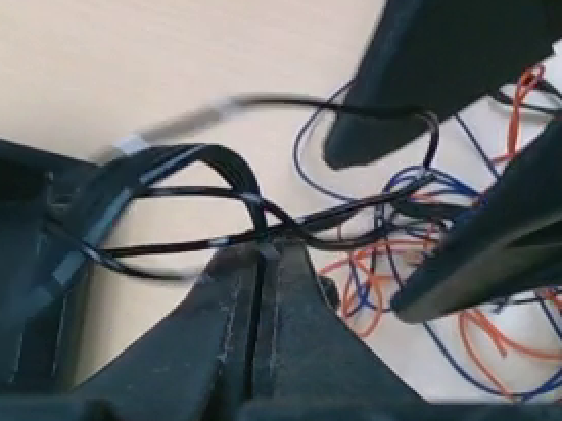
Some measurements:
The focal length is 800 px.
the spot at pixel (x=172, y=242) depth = 409 millimetres
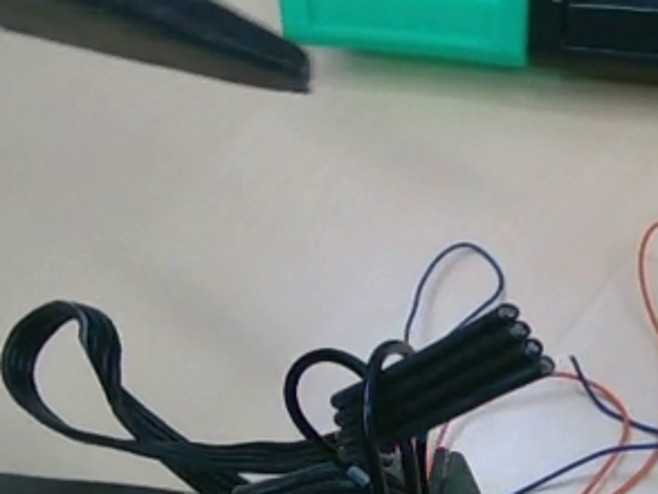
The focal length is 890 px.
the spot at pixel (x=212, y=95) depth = 480 millimetres
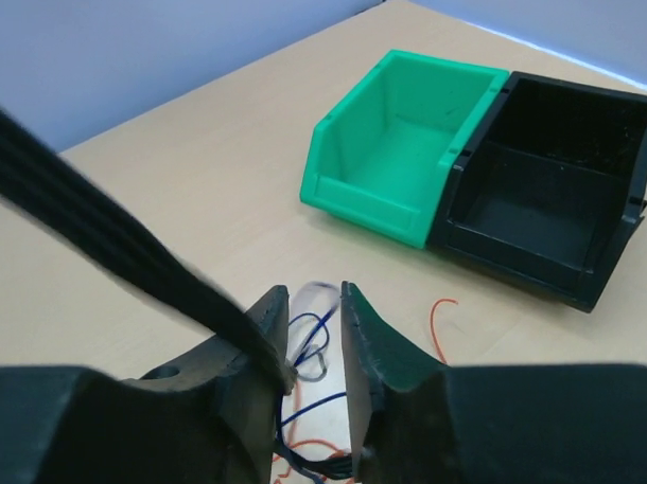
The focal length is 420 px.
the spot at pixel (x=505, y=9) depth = 549 millimetres
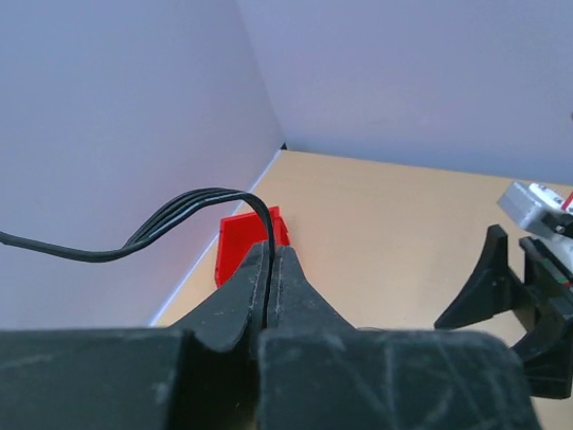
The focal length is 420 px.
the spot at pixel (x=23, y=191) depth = 556 millimetres
